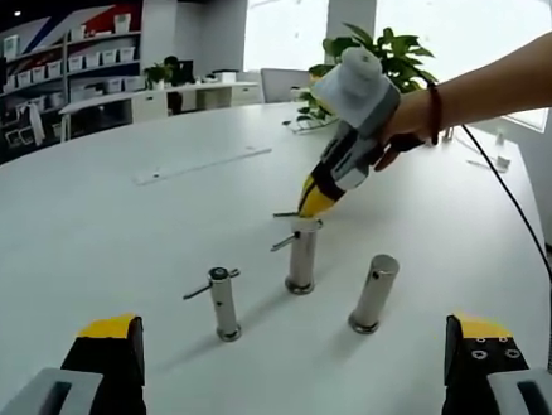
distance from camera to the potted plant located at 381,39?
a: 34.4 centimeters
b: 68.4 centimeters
b

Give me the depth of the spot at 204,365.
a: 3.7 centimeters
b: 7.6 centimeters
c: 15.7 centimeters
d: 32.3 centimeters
c

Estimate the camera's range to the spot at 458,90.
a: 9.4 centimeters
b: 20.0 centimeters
b

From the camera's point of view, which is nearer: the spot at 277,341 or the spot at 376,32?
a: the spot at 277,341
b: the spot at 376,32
a

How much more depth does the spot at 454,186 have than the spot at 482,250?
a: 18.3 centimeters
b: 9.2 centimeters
a

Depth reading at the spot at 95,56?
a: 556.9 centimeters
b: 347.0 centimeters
b

